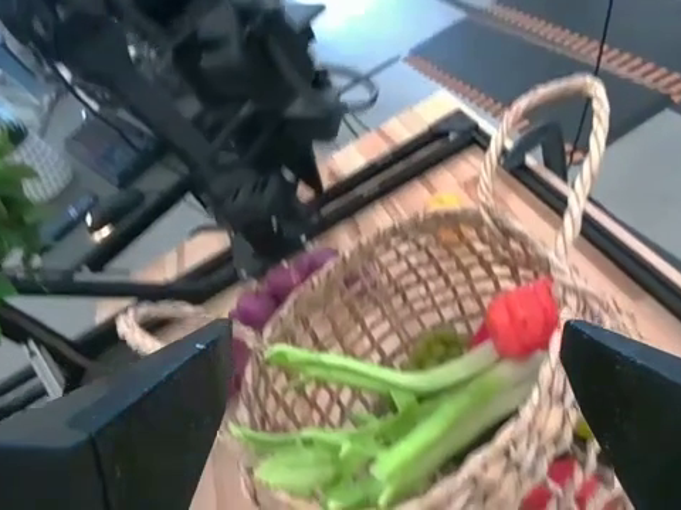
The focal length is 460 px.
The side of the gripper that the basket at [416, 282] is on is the right.
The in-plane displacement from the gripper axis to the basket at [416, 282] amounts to 4.9 cm right and 13.7 cm down.
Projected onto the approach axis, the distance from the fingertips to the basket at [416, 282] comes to 34.4 cm.
